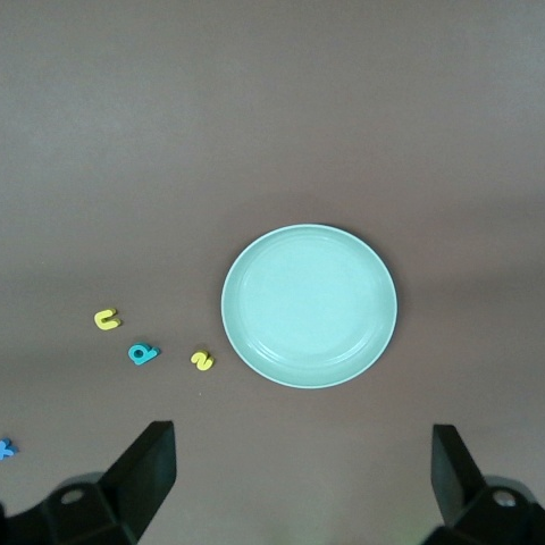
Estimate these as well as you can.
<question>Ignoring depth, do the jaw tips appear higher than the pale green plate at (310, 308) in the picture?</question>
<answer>No.</answer>
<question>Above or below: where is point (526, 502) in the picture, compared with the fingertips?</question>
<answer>In the picture, point (526, 502) is below the fingertips.</answer>
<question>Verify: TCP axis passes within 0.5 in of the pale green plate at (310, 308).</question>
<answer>No.</answer>
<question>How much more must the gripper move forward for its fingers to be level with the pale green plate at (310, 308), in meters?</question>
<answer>About 0.356 m along the axis.</answer>
